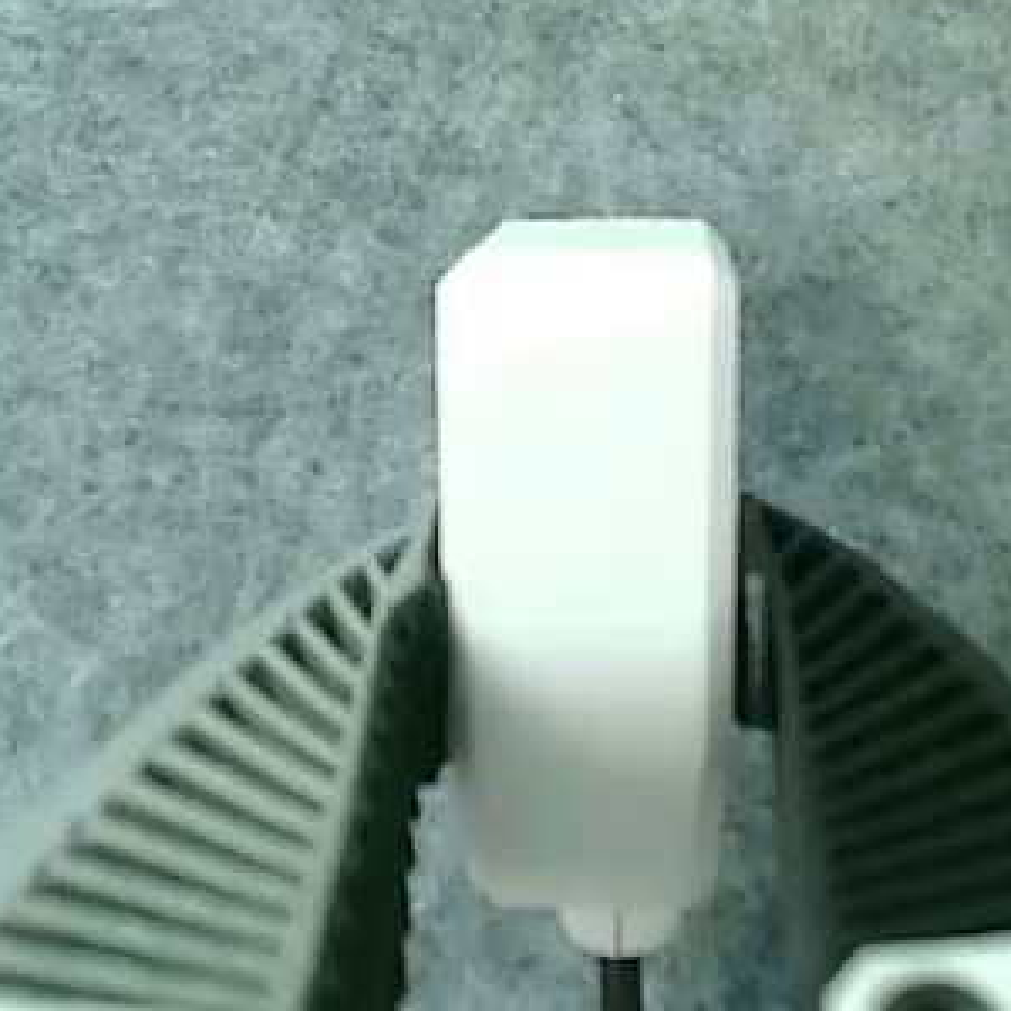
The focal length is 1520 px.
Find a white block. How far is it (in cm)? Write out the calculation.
Pixel: (584, 331)
Endpoints: (446, 588), (732, 588)
Apparent span = 732 - 446 = 286 px
True span ≈ 2.2 cm
Distance from the camera = focal length · true span / apparent span = 1520 · 2.2 / 286 = 11.7 cm
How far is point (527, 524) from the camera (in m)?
0.113
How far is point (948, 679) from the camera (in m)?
0.103
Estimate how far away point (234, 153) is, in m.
0.183
